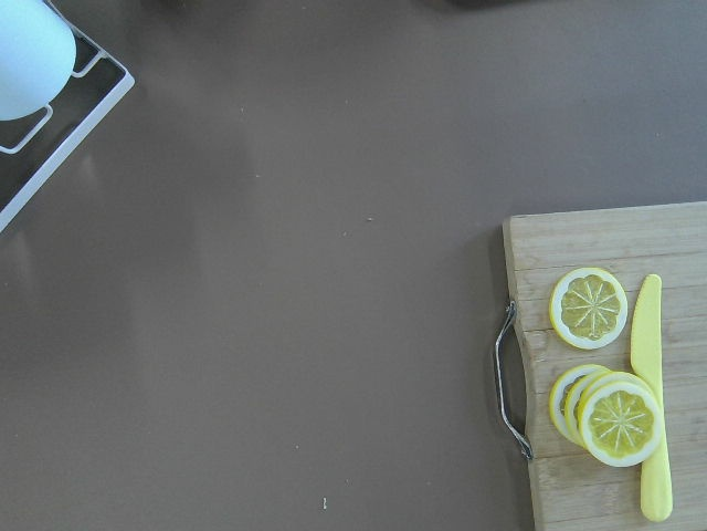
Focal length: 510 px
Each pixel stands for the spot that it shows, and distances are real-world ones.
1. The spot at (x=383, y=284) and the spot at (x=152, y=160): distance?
Roughly 19.6cm in a straight line.
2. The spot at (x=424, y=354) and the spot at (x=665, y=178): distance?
Roughly 23.9cm in a straight line.
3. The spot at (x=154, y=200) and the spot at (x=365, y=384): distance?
Roughly 20.7cm in a straight line.
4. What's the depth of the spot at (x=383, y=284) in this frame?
Its depth is about 38.6cm.
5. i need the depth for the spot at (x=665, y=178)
40.7cm or so.
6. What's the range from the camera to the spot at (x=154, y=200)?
38.1cm or so.
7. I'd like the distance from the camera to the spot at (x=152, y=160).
Somewhere near 38.4cm.
